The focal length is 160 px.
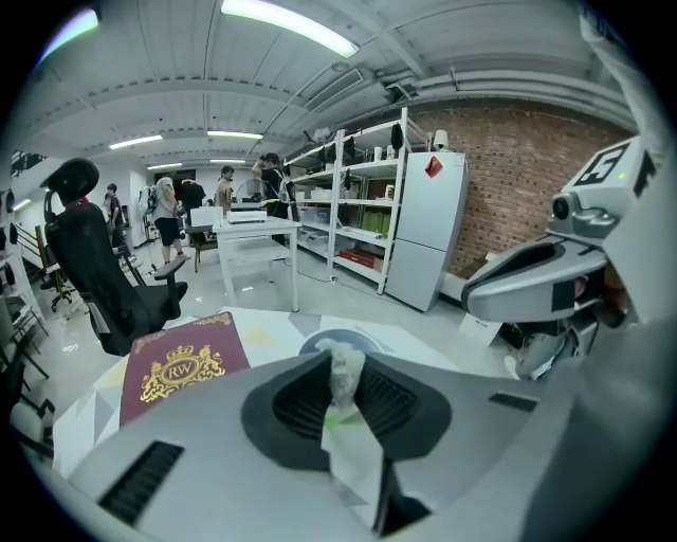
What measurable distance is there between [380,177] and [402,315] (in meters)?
1.906

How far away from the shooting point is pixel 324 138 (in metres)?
2.089

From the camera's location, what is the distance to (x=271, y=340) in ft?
0.729

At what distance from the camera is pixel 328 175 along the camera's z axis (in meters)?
2.195

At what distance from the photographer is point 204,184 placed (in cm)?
440.9

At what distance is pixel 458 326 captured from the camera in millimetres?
1347

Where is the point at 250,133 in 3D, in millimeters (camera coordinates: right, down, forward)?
(-1913, -2996, 2514)

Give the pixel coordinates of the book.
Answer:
(179, 371)

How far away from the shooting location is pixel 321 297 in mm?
1683

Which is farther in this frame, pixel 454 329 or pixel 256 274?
pixel 256 274

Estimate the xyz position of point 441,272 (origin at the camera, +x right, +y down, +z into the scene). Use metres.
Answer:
(0.981, -0.001, 1.369)

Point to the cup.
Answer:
[312, 342]

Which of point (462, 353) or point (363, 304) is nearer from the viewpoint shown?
point (462, 353)

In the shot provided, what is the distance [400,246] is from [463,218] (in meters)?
0.845

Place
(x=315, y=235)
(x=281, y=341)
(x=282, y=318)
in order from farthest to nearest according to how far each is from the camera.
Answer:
(x=315, y=235) > (x=282, y=318) > (x=281, y=341)

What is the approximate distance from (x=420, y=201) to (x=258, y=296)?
1.858m

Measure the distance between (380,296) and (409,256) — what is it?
584 millimetres

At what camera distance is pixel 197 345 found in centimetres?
13.7

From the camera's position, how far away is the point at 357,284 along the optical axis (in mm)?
2043
